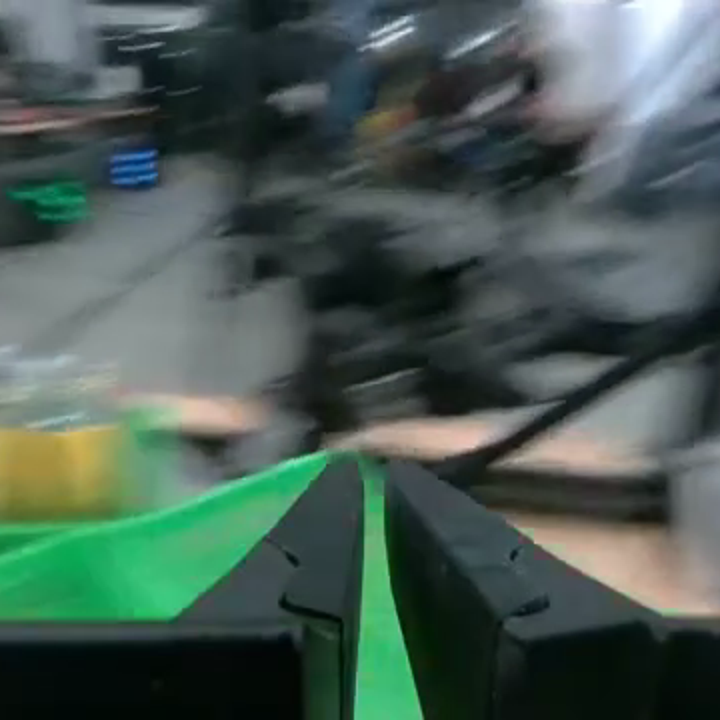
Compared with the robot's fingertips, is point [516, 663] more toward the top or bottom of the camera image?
bottom

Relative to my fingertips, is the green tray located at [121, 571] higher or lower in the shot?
lower

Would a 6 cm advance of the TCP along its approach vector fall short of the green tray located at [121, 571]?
yes

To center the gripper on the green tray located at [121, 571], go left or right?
left

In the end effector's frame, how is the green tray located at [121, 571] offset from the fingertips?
8.8 cm left, 11.0 cm down, 11.8 cm forward

